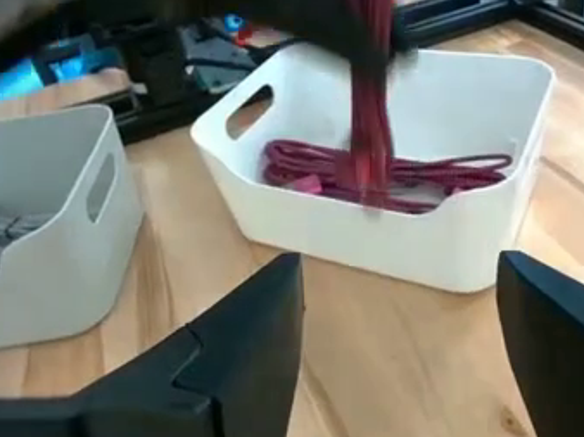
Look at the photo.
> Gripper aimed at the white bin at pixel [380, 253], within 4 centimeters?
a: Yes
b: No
b: No
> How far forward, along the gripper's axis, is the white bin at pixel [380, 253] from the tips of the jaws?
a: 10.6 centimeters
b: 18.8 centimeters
b: 18.8 centimeters
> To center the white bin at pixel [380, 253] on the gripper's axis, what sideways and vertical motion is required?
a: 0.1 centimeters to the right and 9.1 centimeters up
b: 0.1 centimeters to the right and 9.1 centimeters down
b: 0.1 centimeters to the right and 9.1 centimeters down
